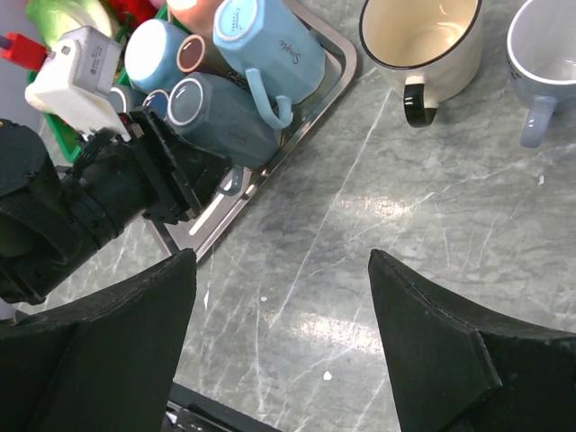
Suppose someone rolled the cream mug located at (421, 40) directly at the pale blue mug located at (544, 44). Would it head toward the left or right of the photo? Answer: Right.
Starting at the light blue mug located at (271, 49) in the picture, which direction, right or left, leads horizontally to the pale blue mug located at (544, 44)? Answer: Right.
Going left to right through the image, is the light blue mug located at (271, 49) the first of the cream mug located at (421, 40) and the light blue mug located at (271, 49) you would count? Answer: Yes.
